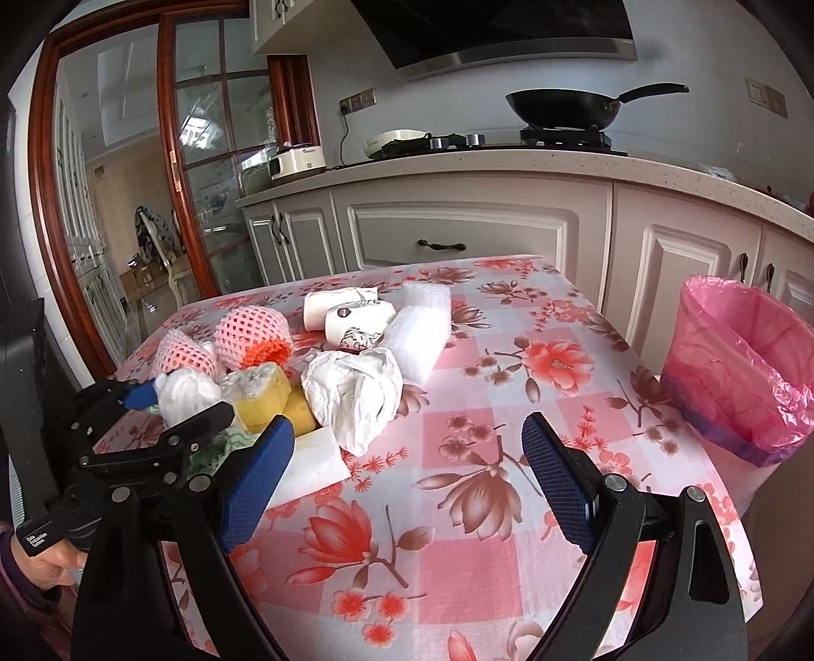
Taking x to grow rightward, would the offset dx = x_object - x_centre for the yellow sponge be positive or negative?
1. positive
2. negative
2
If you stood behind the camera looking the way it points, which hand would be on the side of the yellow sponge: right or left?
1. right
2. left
2
